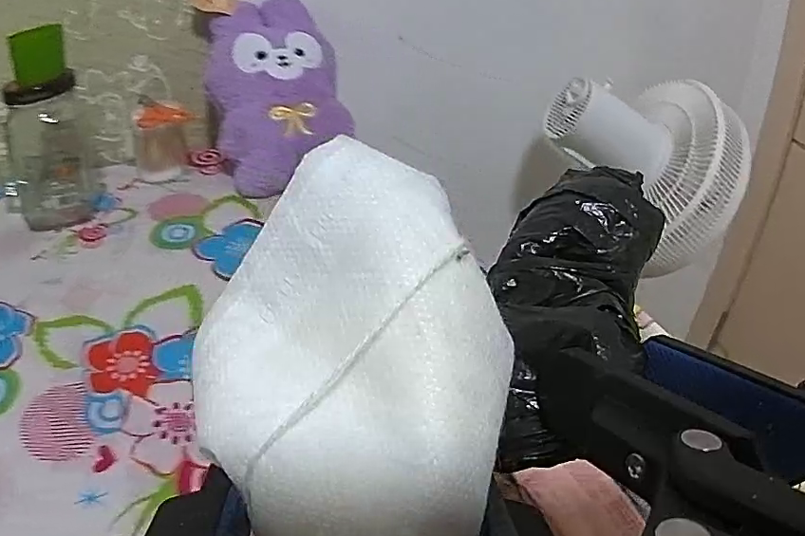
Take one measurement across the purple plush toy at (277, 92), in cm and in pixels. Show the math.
True size ≈ 12.5 cm
Edges: (218, 111), (336, 75)
Size in pixels = √((336 − 218)² + (111 − 75)²) = 123 px
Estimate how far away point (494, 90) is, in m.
0.76
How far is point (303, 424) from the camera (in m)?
0.09
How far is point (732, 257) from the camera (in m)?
1.09
